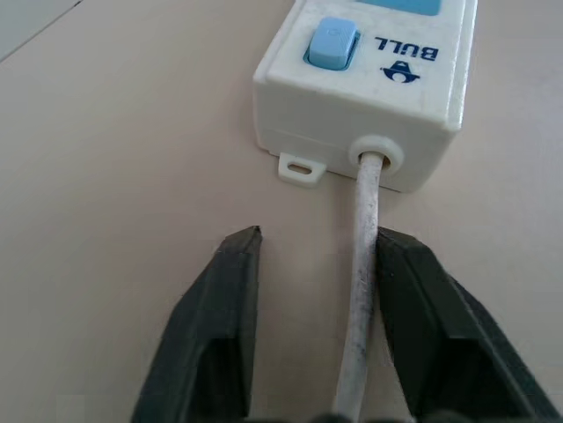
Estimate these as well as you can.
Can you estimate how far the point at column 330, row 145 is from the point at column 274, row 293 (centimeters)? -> 5 cm.
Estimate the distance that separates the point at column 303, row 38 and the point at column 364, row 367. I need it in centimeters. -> 10 cm.
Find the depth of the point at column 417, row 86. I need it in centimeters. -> 10 cm.
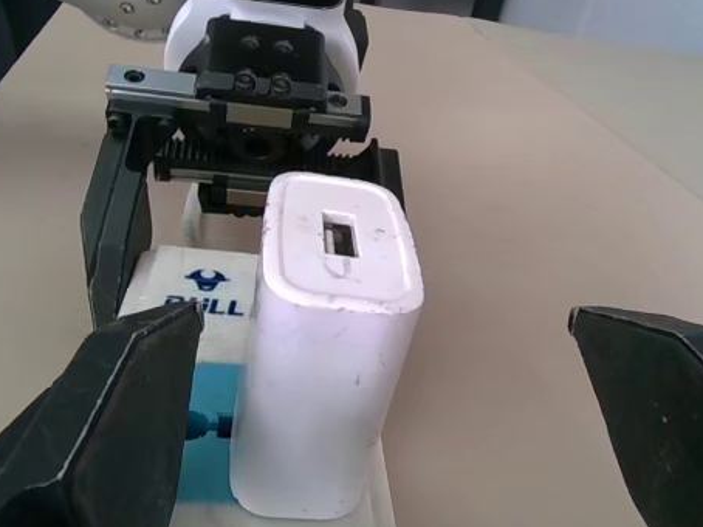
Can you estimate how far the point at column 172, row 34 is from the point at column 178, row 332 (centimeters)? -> 12 cm.
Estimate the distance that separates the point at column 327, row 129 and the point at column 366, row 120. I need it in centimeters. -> 1 cm.
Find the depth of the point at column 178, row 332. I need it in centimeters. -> 9 cm.
